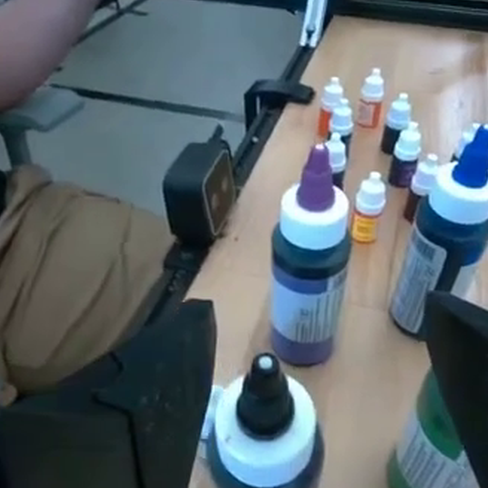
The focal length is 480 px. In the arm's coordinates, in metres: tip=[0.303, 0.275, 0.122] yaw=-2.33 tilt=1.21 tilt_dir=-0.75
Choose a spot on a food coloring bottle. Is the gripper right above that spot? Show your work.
Food coloring bottle: at (265, 448)
Where the gripper would land: (317, 400)
Error right in the picture ≈ -0.014 m
Error up in the picture ≈ -0.013 m
Picture right, in the arm's axes = (cos(yaw), sin(yaw)) = (cos(-2.33), sin(-2.33)) = (-0.688, -0.725)
Picture up, in the arm's axes = (-sin(yaw), cos(yaw)) = (0.725, -0.688)
Move = error right · picture right + error up · picture up = -0.014 · (-0.688, -0.725) + (-0.013) · (0.725, -0.688) = (0.000, 0.019) m
Goal = tip + move = (0.303, 0.275) + (0.000, 0.019) = (0.303, 0.294) m
Length of the move = √(0.000² + 0.019²) = 0.019 m
Lined up (within 0.02 m)? 0.019 < 0.02, so yes
